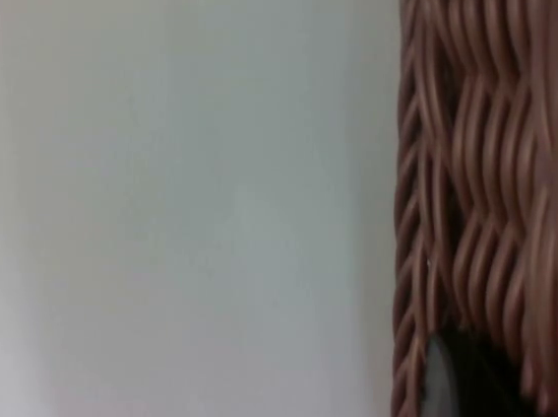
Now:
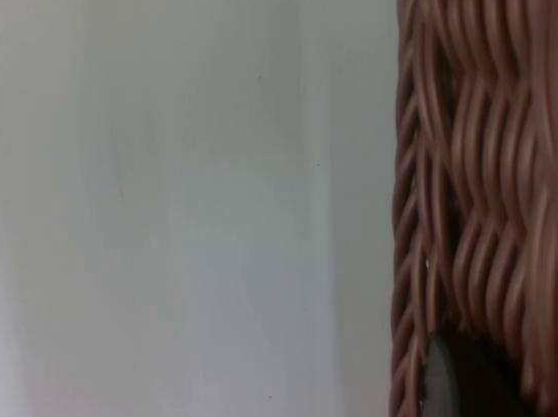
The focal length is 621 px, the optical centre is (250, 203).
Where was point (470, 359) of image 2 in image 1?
on the gripper
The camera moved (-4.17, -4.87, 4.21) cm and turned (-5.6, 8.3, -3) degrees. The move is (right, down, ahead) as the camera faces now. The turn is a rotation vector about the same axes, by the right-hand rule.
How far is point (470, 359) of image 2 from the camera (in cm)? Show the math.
In image 1: it moves with the camera, so can't triangulate
Estimated depth ≈ 12.2 cm
